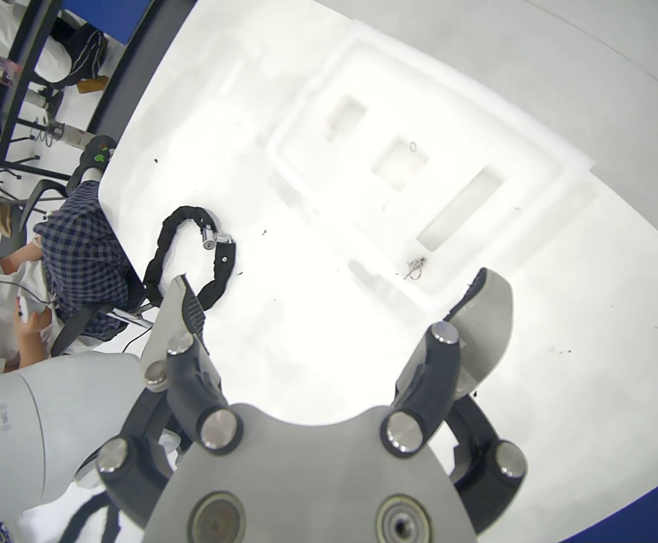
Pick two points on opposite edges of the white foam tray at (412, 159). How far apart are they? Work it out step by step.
Physical size ≈ 22.9 cm
Edge pixels: (356, 259), (477, 83)
Apparent size = √((477 - 356)² + (259 - 83)²) = 214 px
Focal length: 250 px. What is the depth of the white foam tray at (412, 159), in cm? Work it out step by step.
Distance from the camera = focal length · physical size / apparent size = 250 · 22.9 / 214 = 26.8 cm
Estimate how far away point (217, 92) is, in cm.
41.9
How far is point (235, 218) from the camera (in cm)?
40.7
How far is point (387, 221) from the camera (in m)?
0.278
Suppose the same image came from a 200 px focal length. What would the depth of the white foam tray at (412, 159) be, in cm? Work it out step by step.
Distance from the camera = focal length · physical size / apparent size = 200 · 22.9 / 214 = 21.4 cm
